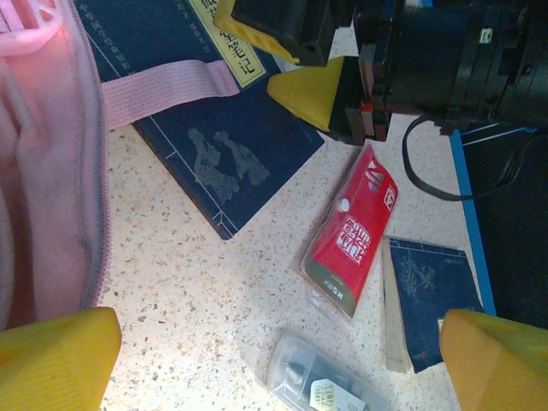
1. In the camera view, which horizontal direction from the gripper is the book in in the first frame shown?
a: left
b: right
b
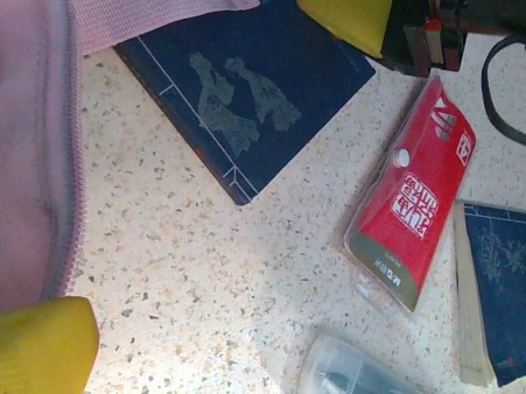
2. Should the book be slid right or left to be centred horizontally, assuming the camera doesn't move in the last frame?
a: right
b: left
b
